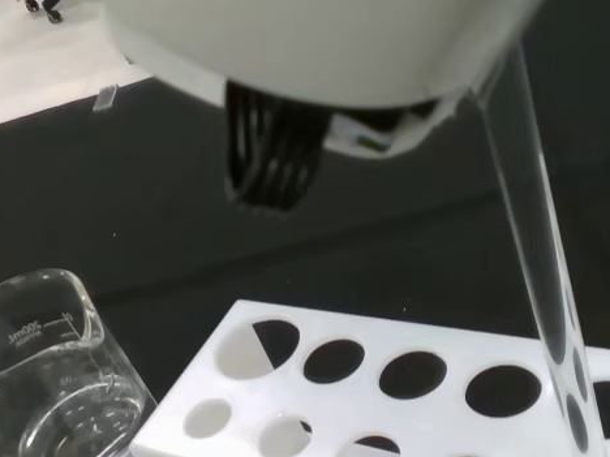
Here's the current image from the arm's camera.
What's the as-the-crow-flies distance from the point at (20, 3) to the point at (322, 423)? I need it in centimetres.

I get 472.4 cm.

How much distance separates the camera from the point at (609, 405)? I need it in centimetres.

Depth: 31.7 cm.

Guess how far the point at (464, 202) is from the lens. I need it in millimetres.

The camera is 459 mm from the point at (464, 202).

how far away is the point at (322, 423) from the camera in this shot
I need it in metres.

About 0.242 m from the camera.

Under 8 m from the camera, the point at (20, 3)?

yes

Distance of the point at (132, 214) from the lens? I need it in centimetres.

57.1 cm.

